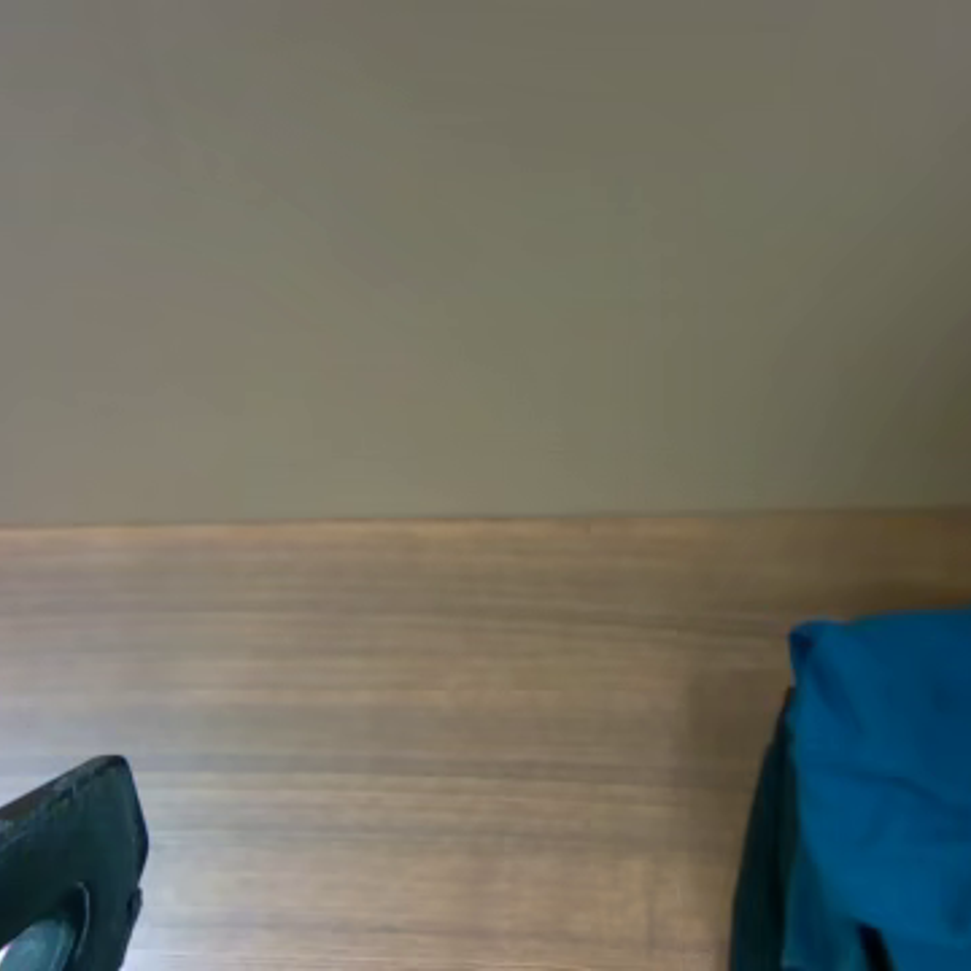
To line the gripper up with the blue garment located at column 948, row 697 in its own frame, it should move 7.7 inches right and 9.0 inches down.
